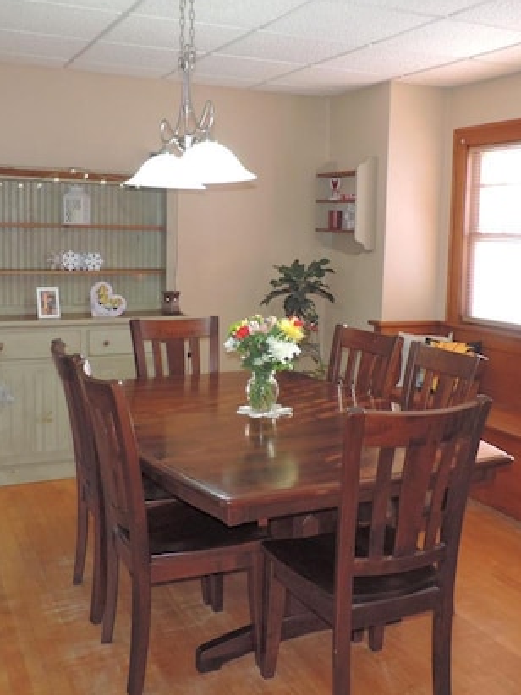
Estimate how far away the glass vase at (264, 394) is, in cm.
309.4
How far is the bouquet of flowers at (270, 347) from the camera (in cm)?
300.0
